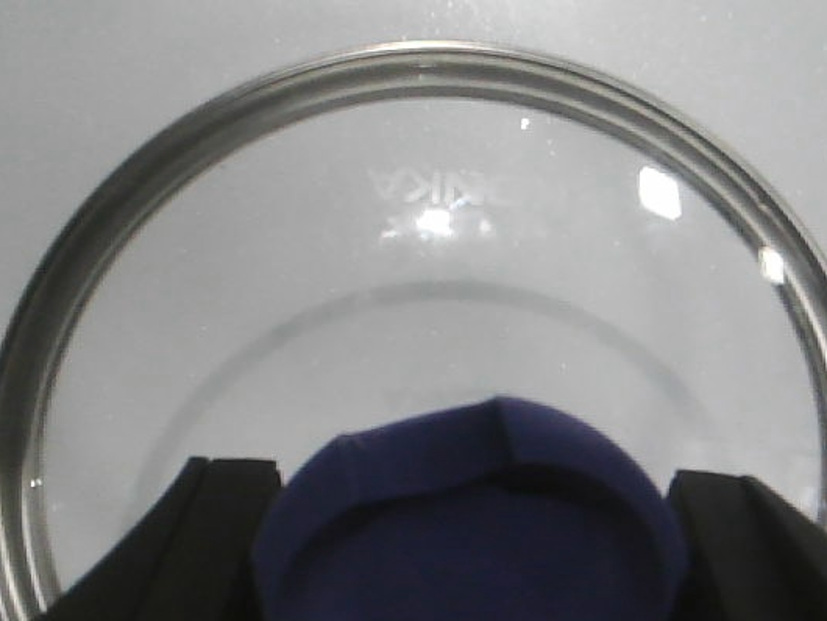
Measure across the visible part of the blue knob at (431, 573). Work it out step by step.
Actual span ≈ 4.9 cm
Edge pixels: (255, 573), (684, 573)
Span in the image = 684 - 255 = 429 px
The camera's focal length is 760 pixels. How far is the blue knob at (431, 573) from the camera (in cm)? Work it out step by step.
Depth = focal length × actual span / span in the image = 760 × 4.9 / 429 = 8.7 cm
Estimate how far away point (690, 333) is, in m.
0.206
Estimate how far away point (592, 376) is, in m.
0.206
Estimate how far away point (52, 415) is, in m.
0.202
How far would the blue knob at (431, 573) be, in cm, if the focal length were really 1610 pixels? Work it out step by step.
Depth = focal length × actual span / span in the image = 1610 × 4.9 / 429 = 18.4 cm
